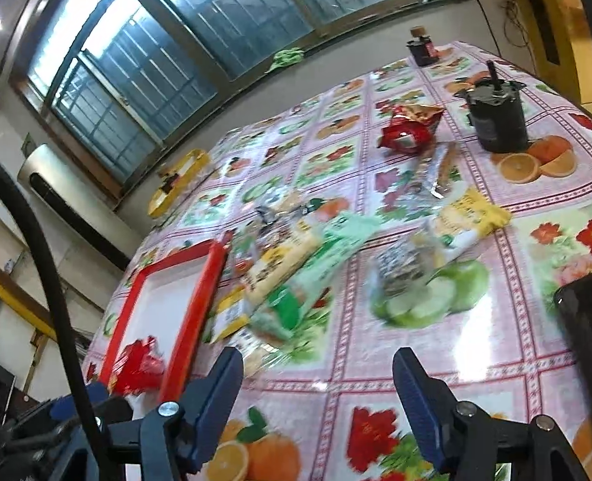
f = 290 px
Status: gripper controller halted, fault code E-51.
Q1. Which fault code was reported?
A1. The reported fault code is E-51.

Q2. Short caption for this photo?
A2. Assorted packets on a fruit-and-flower tablecloth

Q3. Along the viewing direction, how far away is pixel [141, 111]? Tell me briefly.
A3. About 1600mm.

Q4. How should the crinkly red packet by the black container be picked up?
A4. Pinch gently, avoid crushing it

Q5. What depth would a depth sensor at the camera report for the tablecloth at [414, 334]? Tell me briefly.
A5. Depth: 156mm.

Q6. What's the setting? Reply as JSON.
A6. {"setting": "indoors, at a table near a window"}

